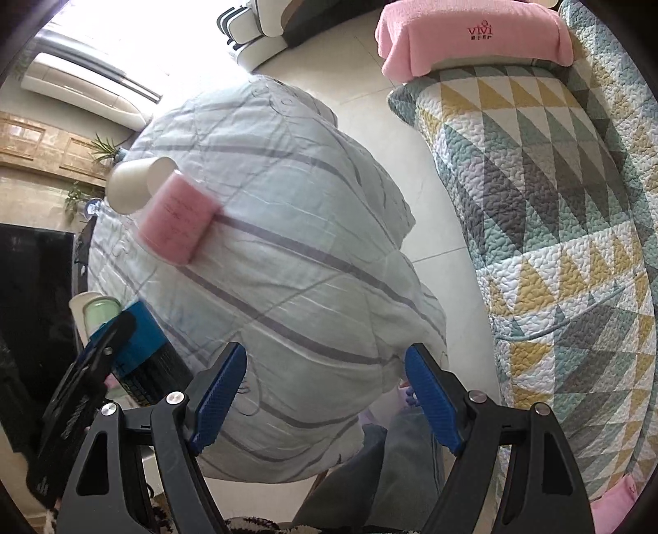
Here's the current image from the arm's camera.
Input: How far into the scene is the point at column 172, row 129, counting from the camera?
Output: About 26.4 centimetres.
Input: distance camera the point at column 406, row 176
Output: About 84.3 centimetres.
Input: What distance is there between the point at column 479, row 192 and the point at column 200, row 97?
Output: About 53.7 centimetres.
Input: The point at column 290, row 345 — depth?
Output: About 17.8 centimetres.
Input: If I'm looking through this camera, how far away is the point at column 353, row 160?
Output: About 23.9 centimetres.
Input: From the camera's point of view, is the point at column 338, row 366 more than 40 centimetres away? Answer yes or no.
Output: No.
